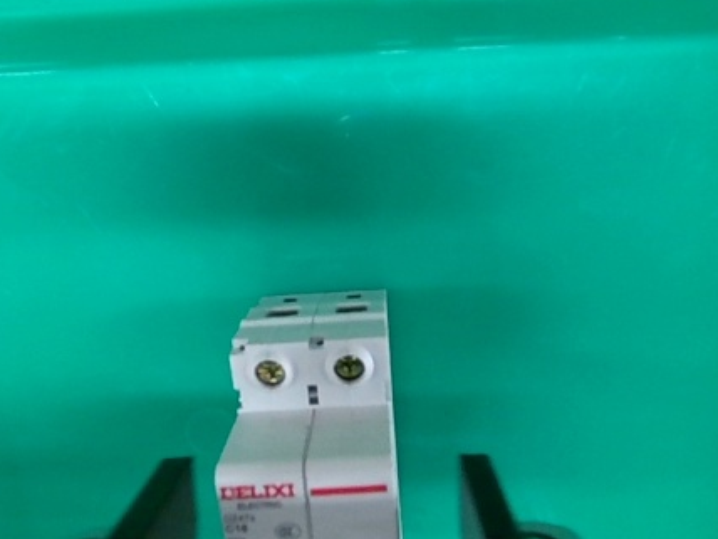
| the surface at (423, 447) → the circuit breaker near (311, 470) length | 77 mm |
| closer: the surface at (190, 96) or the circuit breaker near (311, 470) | The circuit breaker near (311, 470) |
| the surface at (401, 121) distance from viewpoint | 172 mm |
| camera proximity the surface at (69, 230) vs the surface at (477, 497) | The surface at (477, 497) |
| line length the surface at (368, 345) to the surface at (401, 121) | 63 mm |
